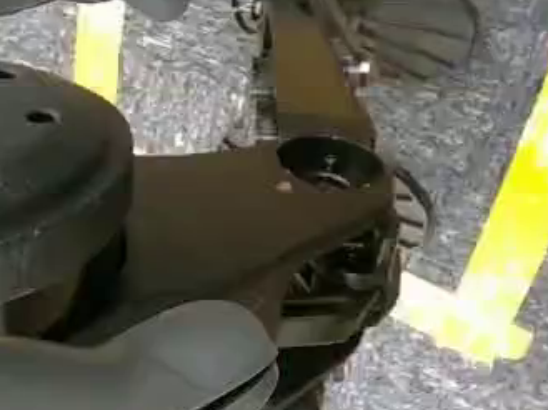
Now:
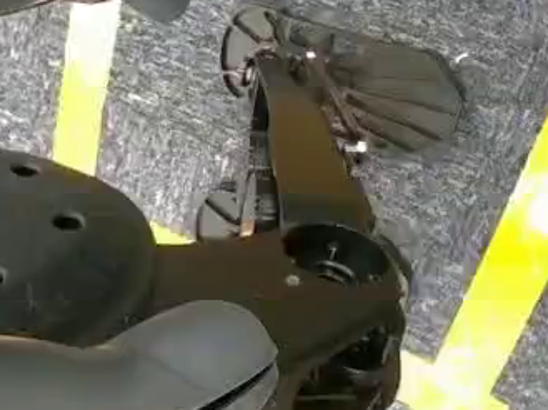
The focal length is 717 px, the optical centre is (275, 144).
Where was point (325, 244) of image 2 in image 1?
[322, 157]
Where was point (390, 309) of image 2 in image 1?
[384, 213]
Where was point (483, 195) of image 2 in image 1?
[500, 122]
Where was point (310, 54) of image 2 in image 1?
out of view
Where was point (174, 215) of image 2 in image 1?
hidden
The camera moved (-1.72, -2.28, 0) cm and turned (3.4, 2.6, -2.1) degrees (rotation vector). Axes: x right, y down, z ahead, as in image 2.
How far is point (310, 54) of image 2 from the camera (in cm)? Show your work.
In image 1: out of view, so can't triangulate
Depth: about 68.6 cm
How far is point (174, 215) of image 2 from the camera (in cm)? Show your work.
In image 1: hidden, so can't triangulate
Depth: about 86.1 cm
